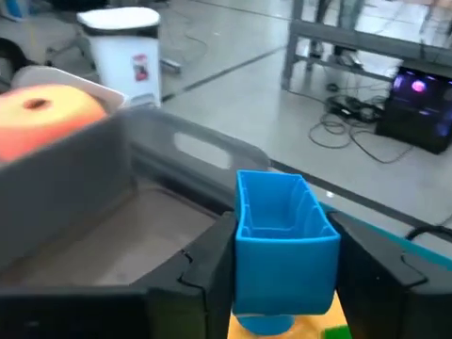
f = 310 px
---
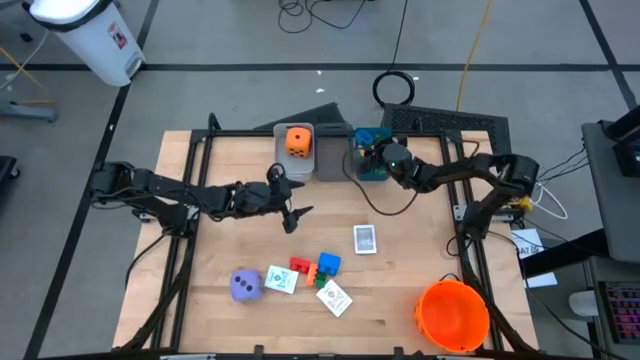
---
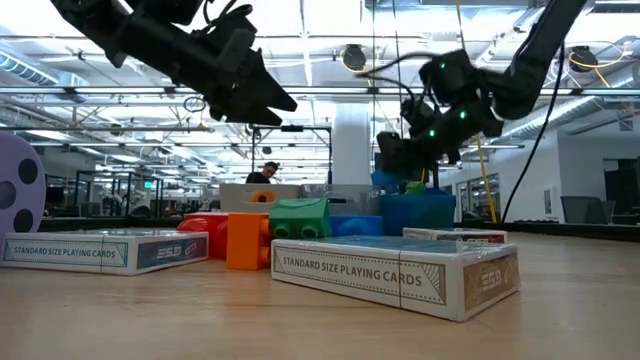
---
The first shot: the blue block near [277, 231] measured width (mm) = 29
